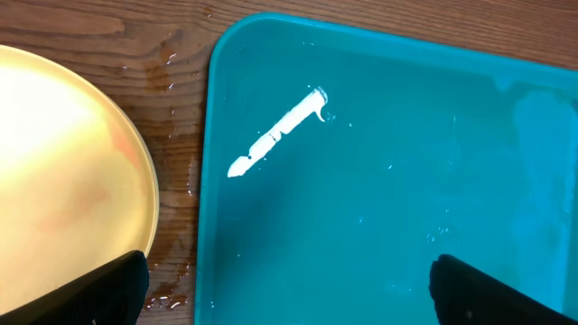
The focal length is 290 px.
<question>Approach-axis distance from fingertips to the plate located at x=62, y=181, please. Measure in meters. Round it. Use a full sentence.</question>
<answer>Along the gripper's pointing direction, the plate located at x=62, y=181 lies ahead of the fingertips by 0.10 meters.</answer>
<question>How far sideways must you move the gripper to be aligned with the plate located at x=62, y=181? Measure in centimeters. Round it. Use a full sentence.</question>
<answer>Measured left/right from the fingertips, the plate located at x=62, y=181 sits 15 centimeters left.</answer>
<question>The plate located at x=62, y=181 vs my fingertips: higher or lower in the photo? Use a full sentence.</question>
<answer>In the photo, the plate located at x=62, y=181 appears higher than the fingertips.</answer>
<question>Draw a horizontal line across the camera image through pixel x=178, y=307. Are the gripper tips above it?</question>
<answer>Yes.</answer>
